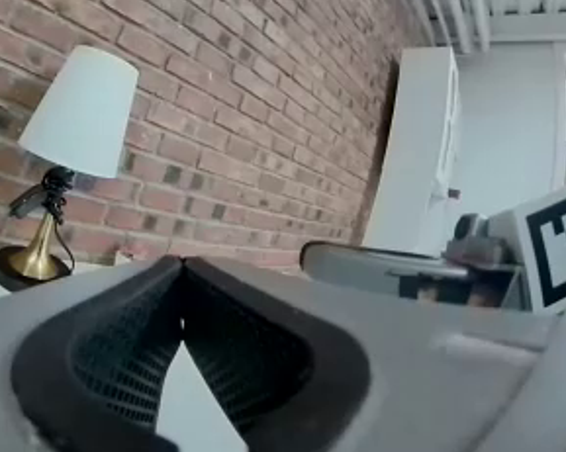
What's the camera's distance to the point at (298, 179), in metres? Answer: 1.048
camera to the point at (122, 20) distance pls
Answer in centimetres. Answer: 39.6
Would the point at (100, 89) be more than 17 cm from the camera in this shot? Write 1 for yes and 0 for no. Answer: 1
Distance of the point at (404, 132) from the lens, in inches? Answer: 58.5
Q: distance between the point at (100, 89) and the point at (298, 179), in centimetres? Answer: 79.3
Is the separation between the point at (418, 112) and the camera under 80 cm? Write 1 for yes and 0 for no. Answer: 0
